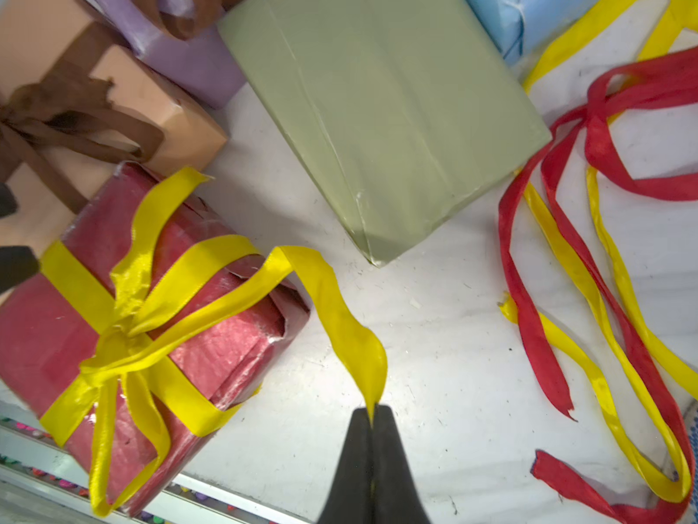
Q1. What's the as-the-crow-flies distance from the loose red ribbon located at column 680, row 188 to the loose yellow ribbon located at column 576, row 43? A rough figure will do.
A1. 129 mm

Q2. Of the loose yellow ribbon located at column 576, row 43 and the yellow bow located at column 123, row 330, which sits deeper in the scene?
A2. the loose yellow ribbon

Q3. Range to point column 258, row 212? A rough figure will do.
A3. 246 mm

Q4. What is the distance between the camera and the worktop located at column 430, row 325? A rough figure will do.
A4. 231 mm

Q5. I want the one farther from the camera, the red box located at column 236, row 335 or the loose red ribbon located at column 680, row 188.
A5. the loose red ribbon

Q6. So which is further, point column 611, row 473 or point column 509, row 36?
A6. point column 611, row 473

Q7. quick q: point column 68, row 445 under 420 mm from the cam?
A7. yes

